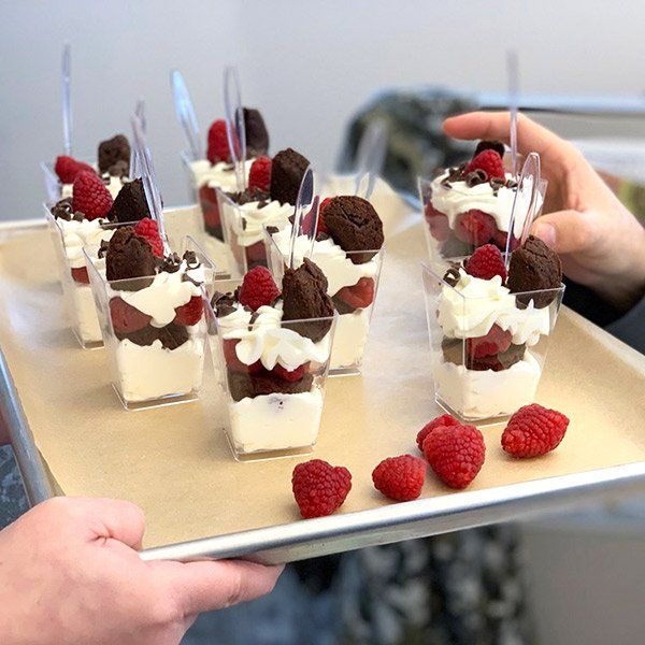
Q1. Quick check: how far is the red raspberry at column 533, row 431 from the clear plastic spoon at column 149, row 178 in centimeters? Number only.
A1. 19.1

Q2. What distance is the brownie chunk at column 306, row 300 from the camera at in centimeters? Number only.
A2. 62.5

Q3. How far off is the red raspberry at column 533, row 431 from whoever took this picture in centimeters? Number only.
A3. 63.4

